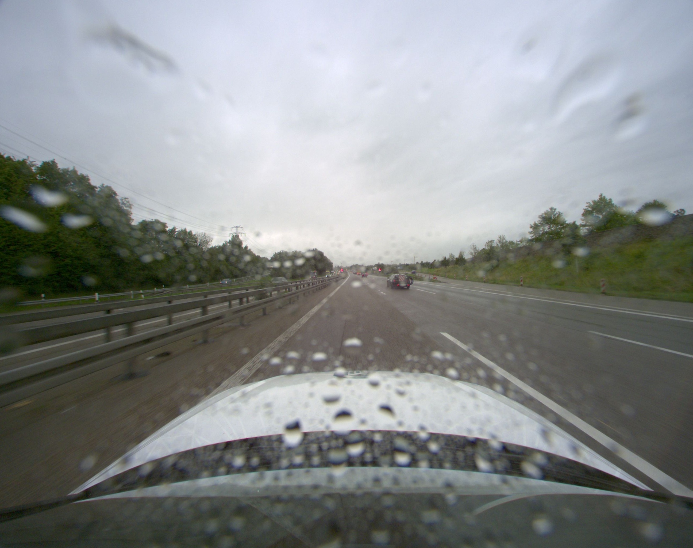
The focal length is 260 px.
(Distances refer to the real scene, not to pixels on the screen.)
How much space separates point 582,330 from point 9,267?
141 ft

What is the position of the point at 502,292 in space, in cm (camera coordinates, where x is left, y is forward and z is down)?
(-1112, 1904, 142)

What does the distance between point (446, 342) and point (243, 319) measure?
19.3ft

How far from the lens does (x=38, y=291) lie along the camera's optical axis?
93.8 ft

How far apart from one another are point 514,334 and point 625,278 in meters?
22.3

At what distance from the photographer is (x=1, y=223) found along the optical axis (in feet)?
81.9

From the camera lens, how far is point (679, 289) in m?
16.1

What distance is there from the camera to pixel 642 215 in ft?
145

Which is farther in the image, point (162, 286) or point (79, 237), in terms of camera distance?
point (162, 286)

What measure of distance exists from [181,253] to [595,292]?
245 ft

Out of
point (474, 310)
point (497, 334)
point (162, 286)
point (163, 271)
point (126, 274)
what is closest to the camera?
point (497, 334)

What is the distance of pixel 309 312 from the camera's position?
10492 millimetres

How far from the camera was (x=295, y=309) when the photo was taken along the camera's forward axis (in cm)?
1171

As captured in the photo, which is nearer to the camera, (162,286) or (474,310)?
(474,310)

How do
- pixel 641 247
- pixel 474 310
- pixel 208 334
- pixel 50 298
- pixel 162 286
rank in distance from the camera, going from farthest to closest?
1. pixel 162 286
2. pixel 50 298
3. pixel 641 247
4. pixel 474 310
5. pixel 208 334

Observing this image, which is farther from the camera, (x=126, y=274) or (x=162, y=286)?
(x=162, y=286)

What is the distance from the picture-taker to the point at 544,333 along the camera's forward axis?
6.21m

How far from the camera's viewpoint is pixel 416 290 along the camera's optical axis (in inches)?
848

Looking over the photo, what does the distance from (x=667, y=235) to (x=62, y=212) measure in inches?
2404

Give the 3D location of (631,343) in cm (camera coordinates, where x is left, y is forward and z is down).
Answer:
(-574, 532, 143)

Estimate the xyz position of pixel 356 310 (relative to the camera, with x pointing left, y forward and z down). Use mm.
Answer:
(-221, 10547, 1537)

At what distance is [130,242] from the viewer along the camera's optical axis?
37.9m

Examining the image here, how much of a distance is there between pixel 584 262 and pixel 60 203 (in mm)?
63417
